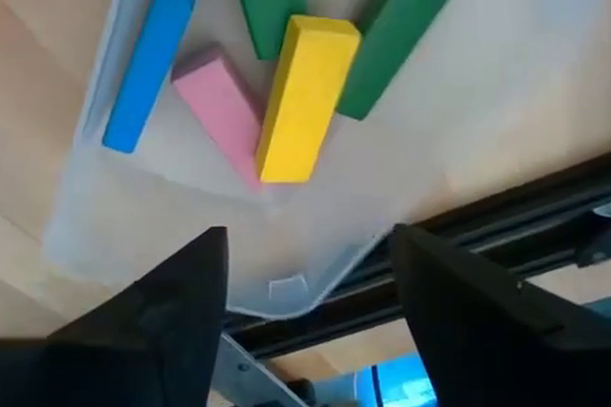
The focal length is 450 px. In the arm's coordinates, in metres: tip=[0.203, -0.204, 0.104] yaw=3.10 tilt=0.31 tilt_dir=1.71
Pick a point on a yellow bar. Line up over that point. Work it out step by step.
Yellow bar: pixel (304, 94)
Spot straight below the gripper: (279, 86)
Gap right in the picture ≈ 0.010 m
Gap up in the picture ≈ -0.005 m
Picture right, in the arm's axes = (cos(yaw), sin(yaw)) = (cos(3.10), sin(3.10)) = (-0.999, 0.042)
Picture up, in the arm's axes = (-sin(yaw), cos(yaw)) = (-0.042, -0.999)
Move = gap right * picture right + gap up * picture up = 0.010 * (-0.999, 0.042) + (-0.005) * (-0.042, -0.999) = (-0.010, 0.005) m
Target = tip + move = (0.203, -0.204) + (-0.010, 0.005) = (0.193, -0.199) m
Length of the move = sqrt((-0.010)^2 + 0.005^2) = 0.011 m
Lined up already (within 0.02 m)? 0.011 < 0.02, so yes
